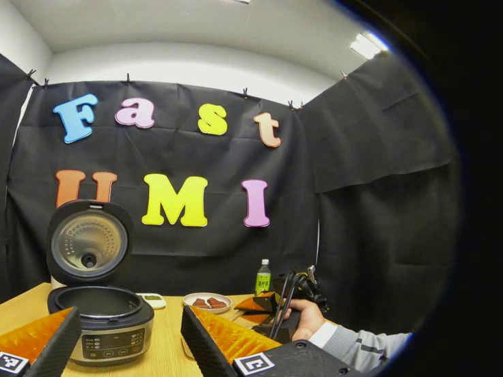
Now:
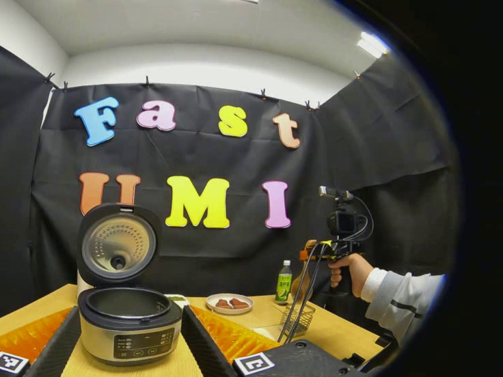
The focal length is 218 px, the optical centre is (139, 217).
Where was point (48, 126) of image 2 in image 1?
[27, 123]
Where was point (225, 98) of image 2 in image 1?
[206, 97]
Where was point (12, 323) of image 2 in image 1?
out of view
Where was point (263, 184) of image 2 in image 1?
[242, 183]
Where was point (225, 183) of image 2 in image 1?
[203, 181]
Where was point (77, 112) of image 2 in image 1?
[56, 109]
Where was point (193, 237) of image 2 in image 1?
[170, 235]
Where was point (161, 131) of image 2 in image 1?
[139, 128]
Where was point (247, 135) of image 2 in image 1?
[227, 134]
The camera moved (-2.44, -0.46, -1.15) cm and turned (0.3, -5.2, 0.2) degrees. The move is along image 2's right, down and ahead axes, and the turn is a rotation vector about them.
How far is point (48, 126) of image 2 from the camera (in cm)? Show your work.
Same point in image 1: (27, 123)
Lens distortion: too large to triangulate
Depth ≈ 117.4 cm
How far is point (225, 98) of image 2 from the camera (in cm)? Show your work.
Same point in image 1: (206, 97)
Lens distortion: too large to triangulate
Depth ≈ 110.8 cm
